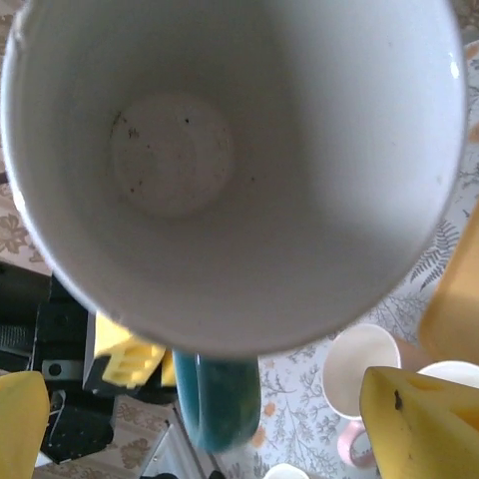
Would advancing the gripper 300 mm along its pointing direction carry the fingertips beyond the point level with the white mug @ column 363, row 346? Reply YES or NO.
Answer: YES
Which lateral direction increases the gripper's distance from the white mug @ column 363, row 346?
Answer: left
From the matte orange tray @ column 468, row 323, is the gripper toward the left or right edge of the image?
Answer: left
If the gripper moves 400 mm forward, will its fingertips undershoot the matte orange tray @ column 468, row 323? Reply YES or NO.
Answer: NO
